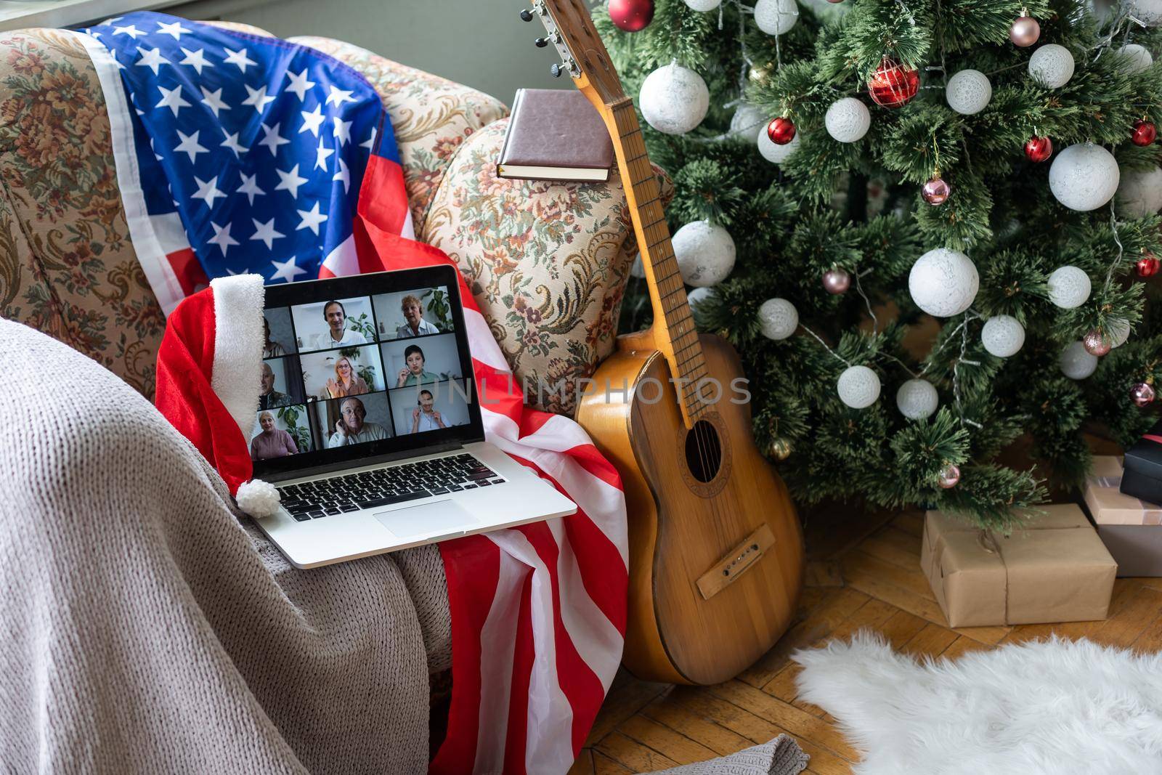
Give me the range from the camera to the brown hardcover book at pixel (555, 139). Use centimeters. Approximately 214.2 cm
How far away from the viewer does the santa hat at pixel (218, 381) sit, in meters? Approximately 1.984 m
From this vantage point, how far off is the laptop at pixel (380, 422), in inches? Approximately 80.7 in
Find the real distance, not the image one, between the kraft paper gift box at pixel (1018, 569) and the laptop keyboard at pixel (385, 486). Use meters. Approximately 0.989 m
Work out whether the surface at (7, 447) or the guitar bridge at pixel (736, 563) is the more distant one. The guitar bridge at pixel (736, 563)
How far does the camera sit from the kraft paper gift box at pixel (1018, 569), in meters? Approximately 2.306 m
